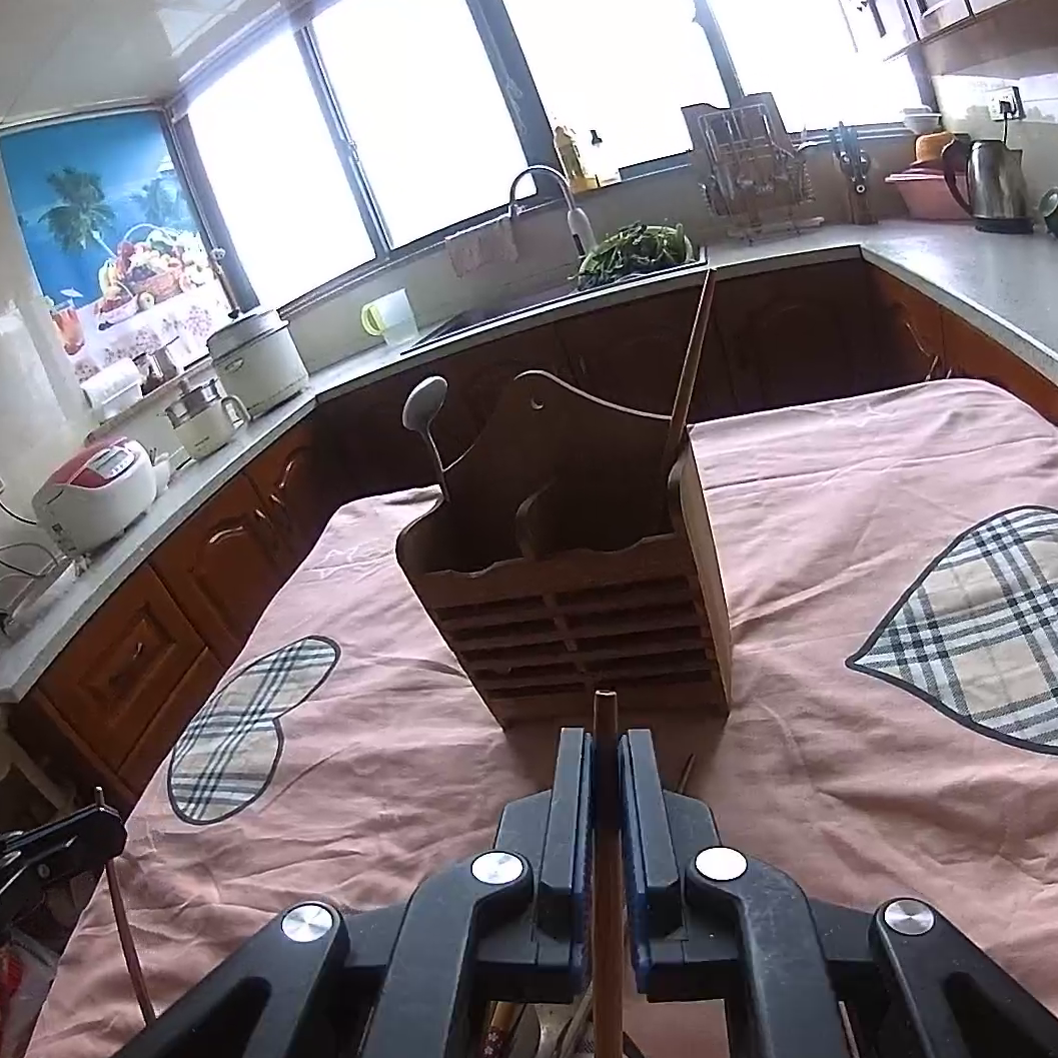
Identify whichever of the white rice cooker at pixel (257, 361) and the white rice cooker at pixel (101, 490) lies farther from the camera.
The white rice cooker at pixel (257, 361).
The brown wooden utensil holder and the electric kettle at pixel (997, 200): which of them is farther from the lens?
The electric kettle.
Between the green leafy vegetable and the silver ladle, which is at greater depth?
The green leafy vegetable.
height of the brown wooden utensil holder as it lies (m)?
Around 0.161 metres.
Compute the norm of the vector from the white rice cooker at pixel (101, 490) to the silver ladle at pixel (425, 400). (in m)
Around 1.165 metres.
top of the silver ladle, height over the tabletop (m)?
Around 0.181 metres.
